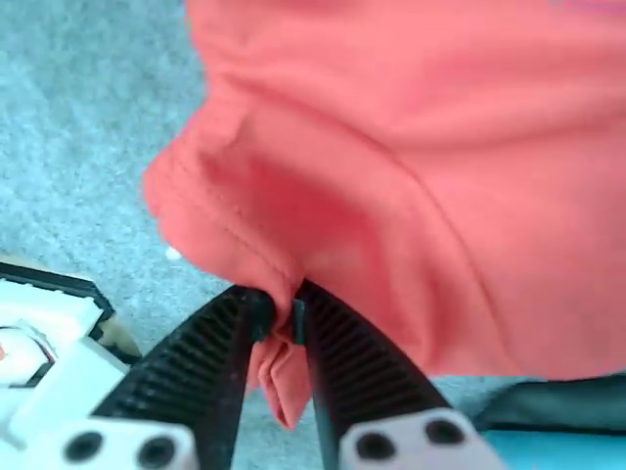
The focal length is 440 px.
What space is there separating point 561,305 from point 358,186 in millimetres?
81

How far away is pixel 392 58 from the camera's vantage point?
0.120m

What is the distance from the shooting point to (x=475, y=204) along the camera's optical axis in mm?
140

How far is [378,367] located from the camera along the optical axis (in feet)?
0.311

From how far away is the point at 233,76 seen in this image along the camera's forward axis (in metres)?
0.131

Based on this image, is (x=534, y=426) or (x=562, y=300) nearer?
(x=562, y=300)

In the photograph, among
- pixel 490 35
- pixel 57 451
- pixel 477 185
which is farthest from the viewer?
pixel 477 185

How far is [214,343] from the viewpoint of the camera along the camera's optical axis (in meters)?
0.101

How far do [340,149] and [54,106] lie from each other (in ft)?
0.334

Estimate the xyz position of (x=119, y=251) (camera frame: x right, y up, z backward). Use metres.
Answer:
(-0.080, -0.009, -0.189)

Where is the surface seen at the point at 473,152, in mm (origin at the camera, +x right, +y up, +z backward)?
(49, 23, -132)

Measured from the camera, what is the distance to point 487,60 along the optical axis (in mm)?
117

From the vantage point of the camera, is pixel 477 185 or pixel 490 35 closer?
pixel 490 35

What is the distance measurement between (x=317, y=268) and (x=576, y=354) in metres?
0.099

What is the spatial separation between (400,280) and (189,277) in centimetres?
9.1

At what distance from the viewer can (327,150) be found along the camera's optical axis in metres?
0.138

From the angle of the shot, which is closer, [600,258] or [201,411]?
[201,411]

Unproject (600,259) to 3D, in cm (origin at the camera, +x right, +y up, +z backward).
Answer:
(9.3, -1.0, -14.1)

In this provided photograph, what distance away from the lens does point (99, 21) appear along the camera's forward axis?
0.448 feet

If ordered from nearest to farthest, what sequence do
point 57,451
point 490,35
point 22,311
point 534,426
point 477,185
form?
point 57,451
point 490,35
point 477,185
point 534,426
point 22,311

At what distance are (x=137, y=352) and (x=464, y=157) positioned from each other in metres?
0.182

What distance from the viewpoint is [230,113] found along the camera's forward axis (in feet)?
0.444

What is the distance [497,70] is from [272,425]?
205mm
